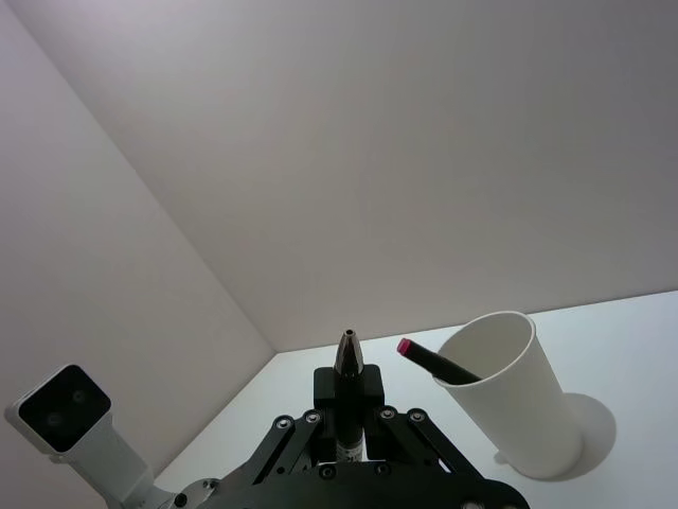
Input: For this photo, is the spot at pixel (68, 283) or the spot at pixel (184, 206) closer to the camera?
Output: spot at pixel (68, 283)
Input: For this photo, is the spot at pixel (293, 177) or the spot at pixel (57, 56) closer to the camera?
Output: spot at pixel (293, 177)
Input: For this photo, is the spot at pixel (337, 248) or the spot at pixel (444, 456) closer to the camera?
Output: spot at pixel (444, 456)
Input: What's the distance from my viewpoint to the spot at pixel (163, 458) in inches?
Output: 29.4
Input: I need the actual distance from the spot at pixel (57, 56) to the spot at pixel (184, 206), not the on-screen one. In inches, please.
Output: 14.2
